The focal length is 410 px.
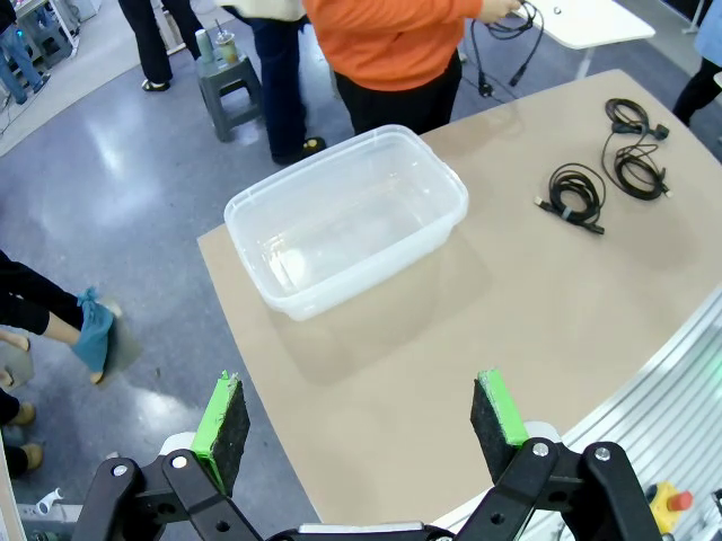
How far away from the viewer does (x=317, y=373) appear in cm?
58.7

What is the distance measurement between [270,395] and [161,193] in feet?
5.70

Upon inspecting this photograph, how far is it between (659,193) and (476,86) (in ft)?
5.79

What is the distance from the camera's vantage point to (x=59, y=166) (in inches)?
84.83

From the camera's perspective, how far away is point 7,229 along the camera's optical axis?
1957mm

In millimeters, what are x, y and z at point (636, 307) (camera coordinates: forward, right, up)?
(594, 478, -49)

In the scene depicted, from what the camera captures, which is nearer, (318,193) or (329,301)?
(329,301)

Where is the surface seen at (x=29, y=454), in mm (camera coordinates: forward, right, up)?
(1260, -1465, -783)

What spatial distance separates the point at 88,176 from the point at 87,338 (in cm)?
122.1

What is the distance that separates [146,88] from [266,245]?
2456 mm

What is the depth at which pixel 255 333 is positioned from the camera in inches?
24.43

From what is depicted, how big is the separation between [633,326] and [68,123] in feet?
11.28

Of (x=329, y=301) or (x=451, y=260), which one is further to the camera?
(x=451, y=260)

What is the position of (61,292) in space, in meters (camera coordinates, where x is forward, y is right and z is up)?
(1.366, -1.224, -0.057)

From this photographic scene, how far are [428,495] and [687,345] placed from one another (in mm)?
677

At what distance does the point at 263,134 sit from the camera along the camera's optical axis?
6.757ft

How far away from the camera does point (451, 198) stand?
605mm

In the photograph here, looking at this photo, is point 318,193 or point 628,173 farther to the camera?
point 628,173

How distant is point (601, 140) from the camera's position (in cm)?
77.0

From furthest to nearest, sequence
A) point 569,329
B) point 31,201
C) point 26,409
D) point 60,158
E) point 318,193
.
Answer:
1. point 60,158
2. point 31,201
3. point 26,409
4. point 318,193
5. point 569,329

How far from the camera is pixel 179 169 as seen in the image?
6.547 ft

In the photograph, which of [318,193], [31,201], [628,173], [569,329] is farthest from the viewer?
[31,201]

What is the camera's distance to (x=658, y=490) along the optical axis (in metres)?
0.54
